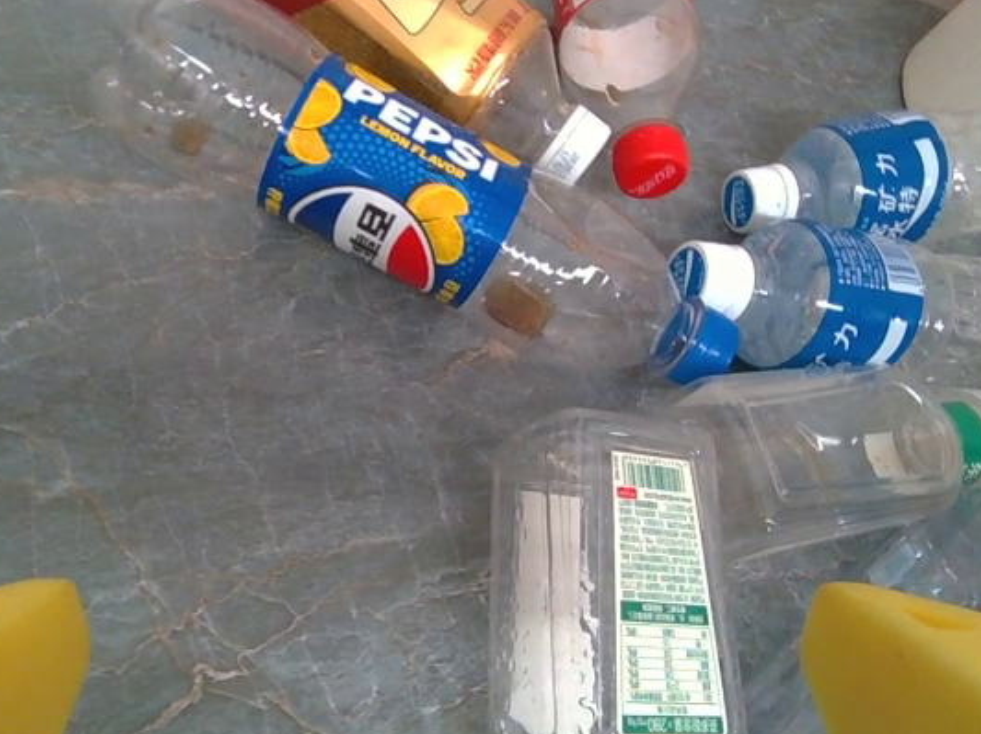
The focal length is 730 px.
1. Was the camera aimed too far left to have the red cap at (650,155) centred?
A. yes
B. no
A. yes
2. Drag the red cap at (650,155) horizontally toward the nearest side edge of the frame. Which of its sides is at the back, left or right?
A. right
B. left
B. left
